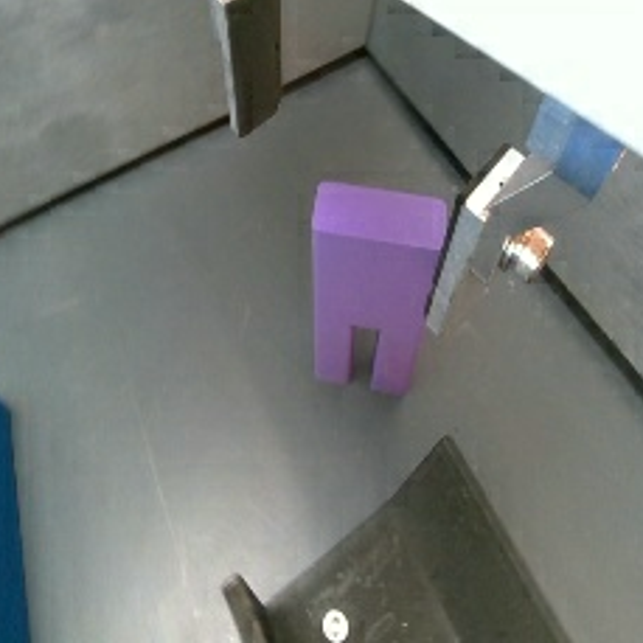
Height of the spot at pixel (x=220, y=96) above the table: 17 mm
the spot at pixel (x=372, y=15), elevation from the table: 23 mm
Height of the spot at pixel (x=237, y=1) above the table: 160 mm
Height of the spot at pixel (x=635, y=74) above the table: 195 mm
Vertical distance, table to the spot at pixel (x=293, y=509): 0 mm
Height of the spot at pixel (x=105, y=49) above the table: 62 mm
